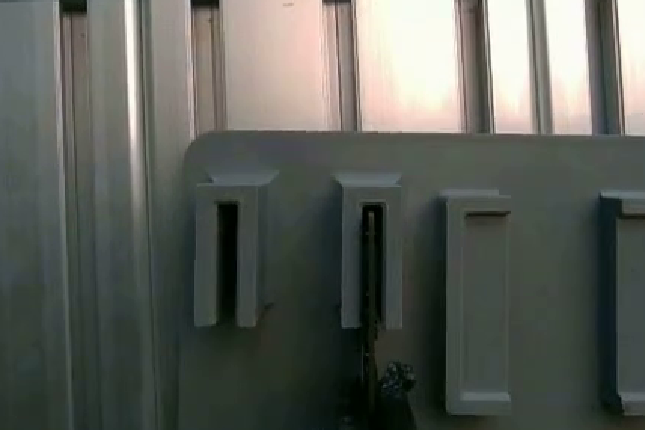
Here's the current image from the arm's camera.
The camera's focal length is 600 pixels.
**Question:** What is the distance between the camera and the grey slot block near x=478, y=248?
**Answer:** 6.4 inches

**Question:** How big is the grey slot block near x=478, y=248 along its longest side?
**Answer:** 2.3 inches

